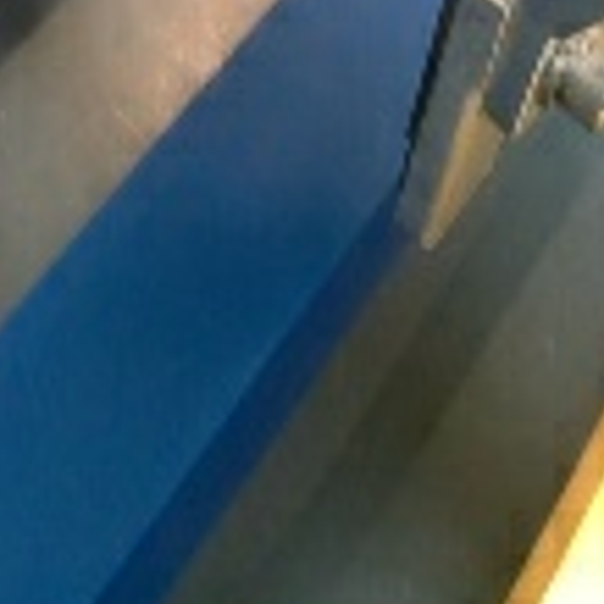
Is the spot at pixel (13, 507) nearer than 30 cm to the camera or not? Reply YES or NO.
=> YES
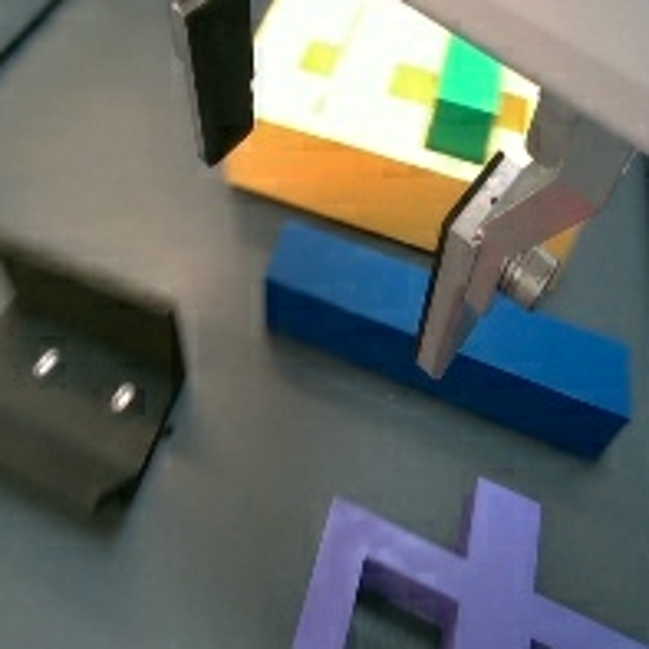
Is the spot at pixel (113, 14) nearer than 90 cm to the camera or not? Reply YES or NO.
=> YES
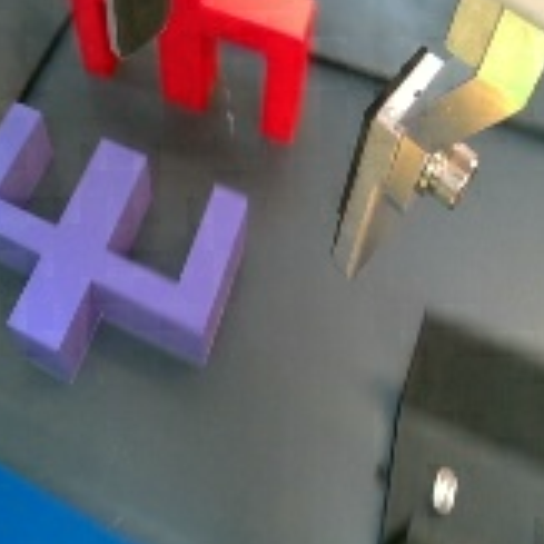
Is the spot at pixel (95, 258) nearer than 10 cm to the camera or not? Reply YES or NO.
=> NO
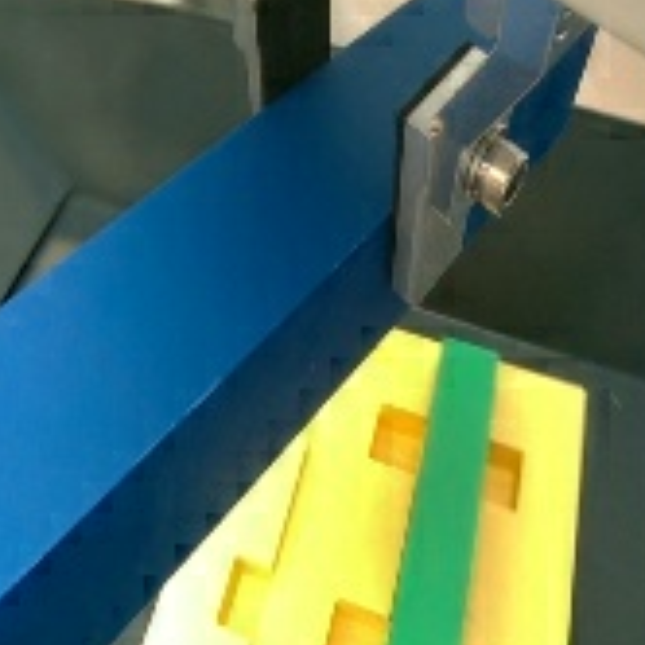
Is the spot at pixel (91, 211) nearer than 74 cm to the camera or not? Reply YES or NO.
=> YES
